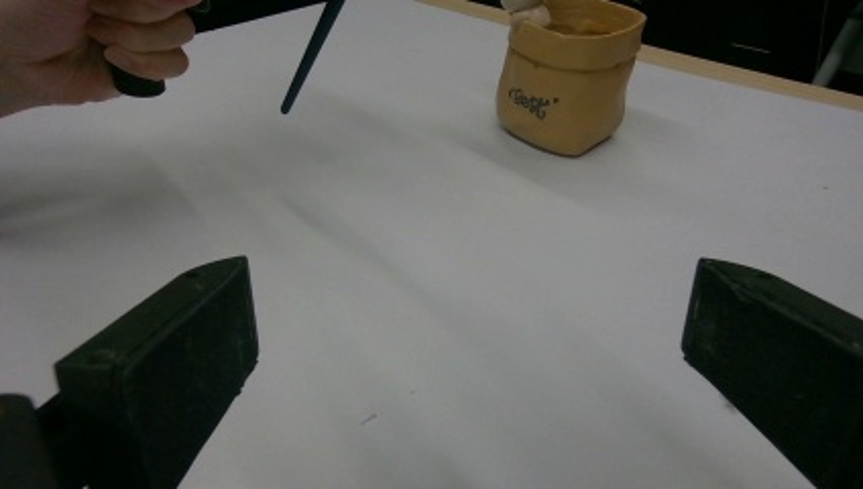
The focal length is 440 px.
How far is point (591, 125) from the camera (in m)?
0.273
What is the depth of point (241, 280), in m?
0.082
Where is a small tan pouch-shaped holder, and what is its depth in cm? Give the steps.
Pixel: (570, 58)
Opposite edges: (504, 58), (625, 87)
Size in the image = sqrt((625 - 504)^2 + (87 - 58)^2) = 124 px
Physical size ≈ 7.6 cm
Depth = focal length * physical size / size in the image = 440 * 7.6 / 124 = 27.0 cm
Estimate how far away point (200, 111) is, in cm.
36.8
